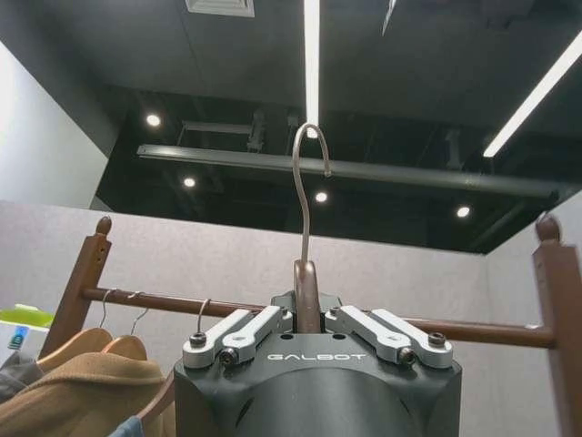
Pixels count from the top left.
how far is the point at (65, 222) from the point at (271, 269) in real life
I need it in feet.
5.2
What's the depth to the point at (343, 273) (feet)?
7.7
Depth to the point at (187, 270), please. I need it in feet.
7.9
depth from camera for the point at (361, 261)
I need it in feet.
7.8
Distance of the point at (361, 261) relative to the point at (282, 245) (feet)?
1.8
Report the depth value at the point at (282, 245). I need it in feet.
8.1
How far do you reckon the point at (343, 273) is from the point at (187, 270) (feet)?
3.4
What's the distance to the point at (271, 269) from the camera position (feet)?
7.9
